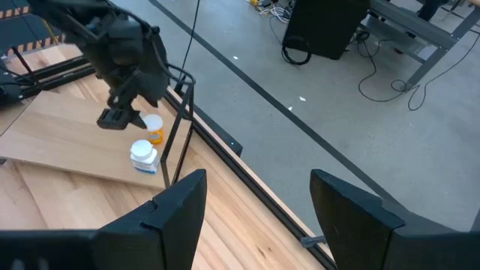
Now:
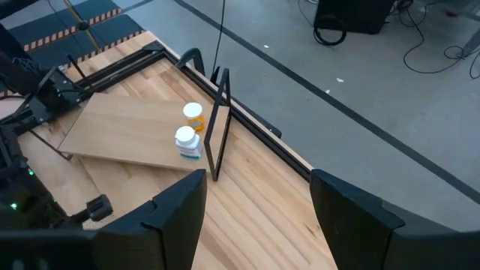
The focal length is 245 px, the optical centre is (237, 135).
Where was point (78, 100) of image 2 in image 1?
[21, 96]
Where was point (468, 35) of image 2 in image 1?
[410, 72]
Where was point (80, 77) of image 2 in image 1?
[25, 71]
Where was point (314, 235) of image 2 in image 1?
[265, 258]
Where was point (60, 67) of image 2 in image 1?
[3, 55]
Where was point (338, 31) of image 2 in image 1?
[304, 52]
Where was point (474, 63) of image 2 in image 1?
[412, 97]
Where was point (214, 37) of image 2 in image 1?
[184, 42]
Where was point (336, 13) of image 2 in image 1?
[303, 36]
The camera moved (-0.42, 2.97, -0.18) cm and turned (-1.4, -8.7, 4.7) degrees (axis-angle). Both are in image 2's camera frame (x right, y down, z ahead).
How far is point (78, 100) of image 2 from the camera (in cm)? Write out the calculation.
In image 1: (21, 96)
Lens distortion: small
Without the rotation = (21, 96) rotated by (1.4, 8.7, -4.7) degrees = (77, 109)
Parallax in y = 109 - 100 = 9 px, too small to triangulate
Depth by eye ~ 72.2 cm
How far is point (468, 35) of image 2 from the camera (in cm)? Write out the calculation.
In image 1: (410, 72)
Lens distortion: small
Without the rotation = (410, 72) rotated by (1.4, 8.7, -4.7) degrees = (467, 39)
Parallax in y = 39 - 35 = 4 px, too small to triangulate
Depth by eye ~ 222.2 cm
